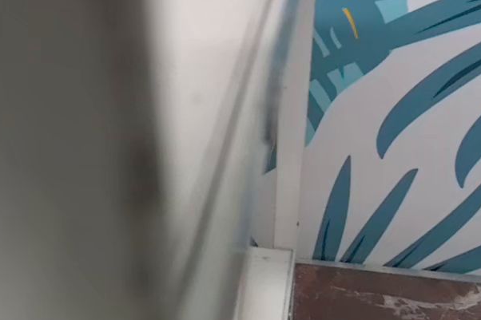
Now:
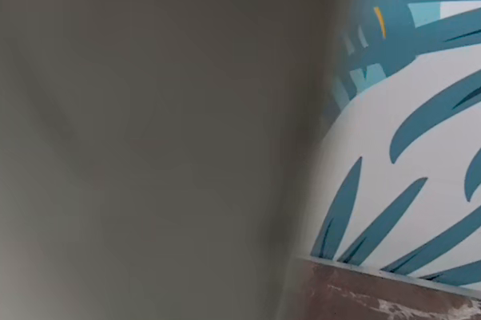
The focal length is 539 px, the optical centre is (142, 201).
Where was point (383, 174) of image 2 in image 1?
[373, 170]
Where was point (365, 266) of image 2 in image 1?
[368, 263]
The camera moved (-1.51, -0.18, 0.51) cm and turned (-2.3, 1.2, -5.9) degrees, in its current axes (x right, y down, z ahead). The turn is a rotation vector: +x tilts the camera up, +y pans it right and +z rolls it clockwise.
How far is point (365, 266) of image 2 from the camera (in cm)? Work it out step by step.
In image 1: (368, 263)
Lens distortion: small
Without the rotation = (368, 263) rotated by (2.3, -1.2, 5.9) degrees = (348, 263)
Parallax in x = 348 - 365 = -17 px
Pixels from centre = 348 - 142 = 206 px
Depth = (focal length × move right - pixels from centre × move ahead) / parallax = (539 × (-1.51) - 206 × 0.51) / (-17) = (-813.89 - 105.06) / (-17) = -918.95 / (-17) = 54.1 cm
